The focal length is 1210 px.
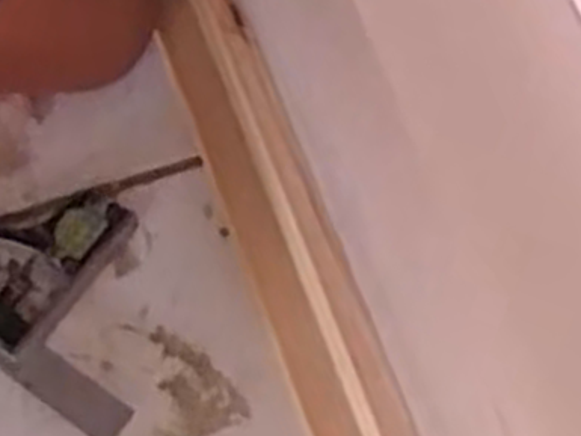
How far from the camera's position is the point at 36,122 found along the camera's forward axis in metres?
0.696

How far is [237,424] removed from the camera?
2.070ft

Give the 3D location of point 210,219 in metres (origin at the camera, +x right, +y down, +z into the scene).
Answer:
(-0.045, 0.001, 0.675)

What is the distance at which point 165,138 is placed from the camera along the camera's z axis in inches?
27.18

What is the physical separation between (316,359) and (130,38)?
0.199 metres

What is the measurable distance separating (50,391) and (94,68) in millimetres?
177

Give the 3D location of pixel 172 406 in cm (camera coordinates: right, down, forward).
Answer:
(-6.2, 10.0, 63.2)

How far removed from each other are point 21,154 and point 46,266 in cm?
7.2

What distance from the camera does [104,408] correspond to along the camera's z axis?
61.9 cm

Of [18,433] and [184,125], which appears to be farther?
[184,125]

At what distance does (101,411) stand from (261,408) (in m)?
0.085

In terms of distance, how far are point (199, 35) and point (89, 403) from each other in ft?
0.747

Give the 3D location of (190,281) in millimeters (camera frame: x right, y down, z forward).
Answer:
(-55, 35, 661)

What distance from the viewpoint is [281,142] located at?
0.618 metres

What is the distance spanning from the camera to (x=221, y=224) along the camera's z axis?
0.674m

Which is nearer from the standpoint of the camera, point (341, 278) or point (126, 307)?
point (341, 278)

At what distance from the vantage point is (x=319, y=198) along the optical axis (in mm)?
591

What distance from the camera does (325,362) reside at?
0.645 metres

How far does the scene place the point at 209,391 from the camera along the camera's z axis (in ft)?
2.094

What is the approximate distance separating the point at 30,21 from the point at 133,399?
207 millimetres
